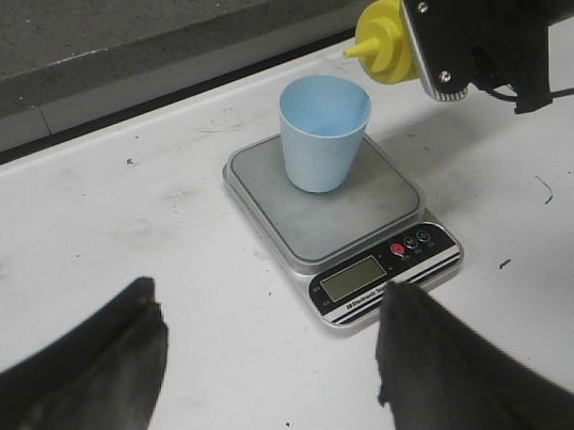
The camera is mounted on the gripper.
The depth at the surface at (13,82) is 0.47 meters.
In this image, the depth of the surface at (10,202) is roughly 0.50 meters.
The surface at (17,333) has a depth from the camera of 0.42 meters.
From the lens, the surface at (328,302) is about 0.42 meters away.
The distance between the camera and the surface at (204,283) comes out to 0.45 meters.
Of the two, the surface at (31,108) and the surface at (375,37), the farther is the surface at (31,108).
